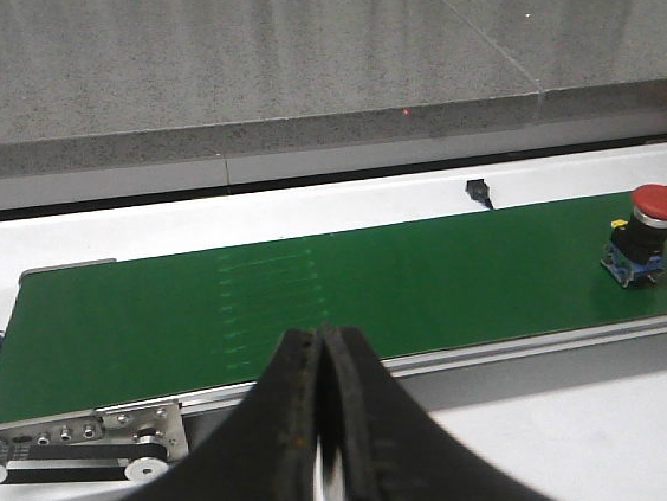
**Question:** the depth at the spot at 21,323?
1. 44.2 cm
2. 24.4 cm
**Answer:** 1. 44.2 cm

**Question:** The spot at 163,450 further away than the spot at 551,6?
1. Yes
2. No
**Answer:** 2. No

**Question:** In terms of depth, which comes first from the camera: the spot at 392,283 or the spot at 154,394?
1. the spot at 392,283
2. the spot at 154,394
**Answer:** 2. the spot at 154,394

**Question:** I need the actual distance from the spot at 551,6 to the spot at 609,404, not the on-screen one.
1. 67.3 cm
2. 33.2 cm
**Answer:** 1. 67.3 cm

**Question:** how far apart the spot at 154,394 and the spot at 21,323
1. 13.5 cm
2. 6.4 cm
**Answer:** 1. 13.5 cm

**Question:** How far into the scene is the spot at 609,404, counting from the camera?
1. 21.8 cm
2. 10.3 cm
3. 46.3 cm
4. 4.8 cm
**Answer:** 3. 46.3 cm

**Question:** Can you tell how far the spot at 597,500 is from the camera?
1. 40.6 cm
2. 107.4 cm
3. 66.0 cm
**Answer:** 1. 40.6 cm

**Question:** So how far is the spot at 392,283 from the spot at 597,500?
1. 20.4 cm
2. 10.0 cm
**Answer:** 1. 20.4 cm

